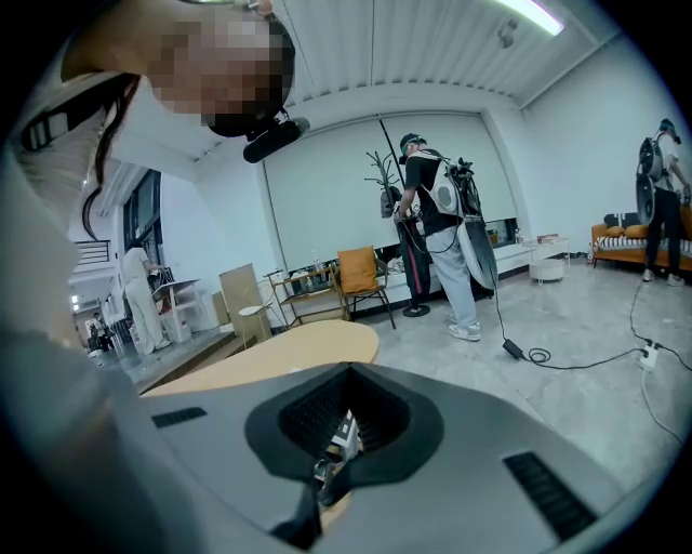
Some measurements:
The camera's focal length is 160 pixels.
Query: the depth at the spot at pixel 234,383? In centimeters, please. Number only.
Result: 37.2
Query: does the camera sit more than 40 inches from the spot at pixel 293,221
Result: Yes.
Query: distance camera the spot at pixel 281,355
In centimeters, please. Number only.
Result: 50.6
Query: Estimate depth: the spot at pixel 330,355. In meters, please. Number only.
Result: 0.452
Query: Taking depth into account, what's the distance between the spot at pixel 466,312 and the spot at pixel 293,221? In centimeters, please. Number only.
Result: 205.0
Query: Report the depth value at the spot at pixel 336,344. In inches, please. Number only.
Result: 20.0
